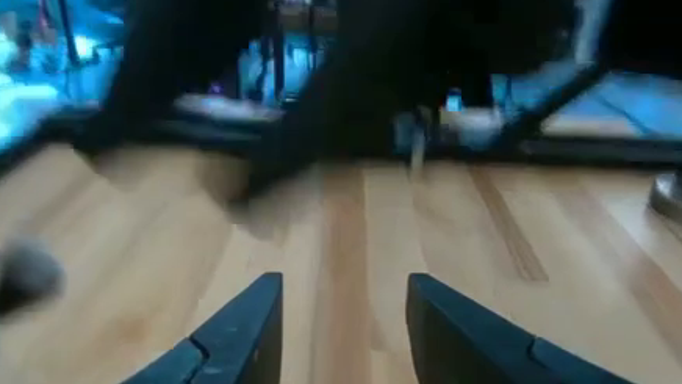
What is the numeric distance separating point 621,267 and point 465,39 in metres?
0.350

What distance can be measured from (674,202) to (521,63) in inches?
17.22

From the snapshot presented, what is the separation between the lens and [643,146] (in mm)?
586

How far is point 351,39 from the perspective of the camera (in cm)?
10.1

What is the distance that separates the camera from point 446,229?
43.5cm

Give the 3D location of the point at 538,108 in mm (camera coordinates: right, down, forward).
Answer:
(203, -85, 542)

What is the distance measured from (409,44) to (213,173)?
431 millimetres

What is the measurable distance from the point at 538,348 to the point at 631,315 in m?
0.322

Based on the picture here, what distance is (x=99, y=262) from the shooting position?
0.360 metres

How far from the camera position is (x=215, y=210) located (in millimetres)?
440

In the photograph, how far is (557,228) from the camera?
44.8 centimetres

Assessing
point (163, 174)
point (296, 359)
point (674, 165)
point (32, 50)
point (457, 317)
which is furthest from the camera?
point (32, 50)

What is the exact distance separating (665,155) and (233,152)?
0.466 m

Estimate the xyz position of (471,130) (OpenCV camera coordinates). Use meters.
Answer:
(0.145, -0.068, 0.584)

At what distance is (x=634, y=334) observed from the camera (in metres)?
0.328

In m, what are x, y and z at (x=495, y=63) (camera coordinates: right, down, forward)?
(0.035, -0.029, 0.119)

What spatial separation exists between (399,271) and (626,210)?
248 mm

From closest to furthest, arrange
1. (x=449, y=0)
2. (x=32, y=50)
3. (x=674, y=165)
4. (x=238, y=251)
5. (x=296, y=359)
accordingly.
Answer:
(x=449, y=0), (x=296, y=359), (x=238, y=251), (x=674, y=165), (x=32, y=50)

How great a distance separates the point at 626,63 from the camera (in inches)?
4.88

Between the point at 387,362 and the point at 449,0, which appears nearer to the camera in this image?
the point at 449,0

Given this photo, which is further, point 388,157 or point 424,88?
point 388,157

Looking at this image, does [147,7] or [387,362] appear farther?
[387,362]

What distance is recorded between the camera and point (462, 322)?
8.2 cm
